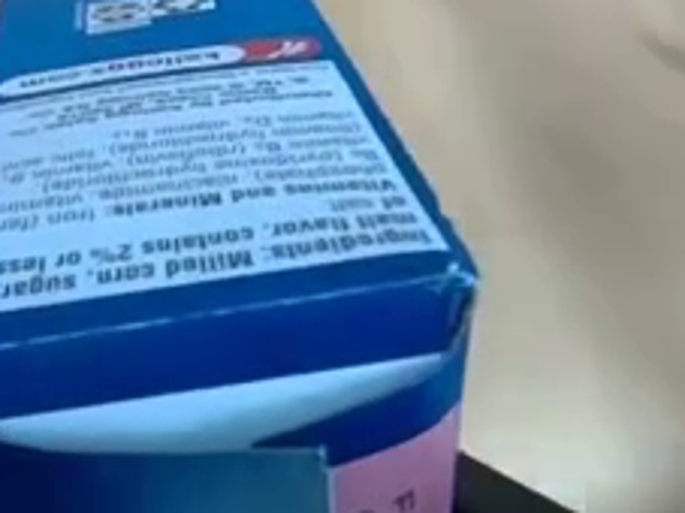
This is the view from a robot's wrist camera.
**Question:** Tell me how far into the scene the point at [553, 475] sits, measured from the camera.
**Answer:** ~257 mm

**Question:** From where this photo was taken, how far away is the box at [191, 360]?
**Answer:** ~59 mm

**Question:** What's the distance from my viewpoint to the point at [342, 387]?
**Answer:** ~62 mm

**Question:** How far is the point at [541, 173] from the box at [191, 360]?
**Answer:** ~174 mm

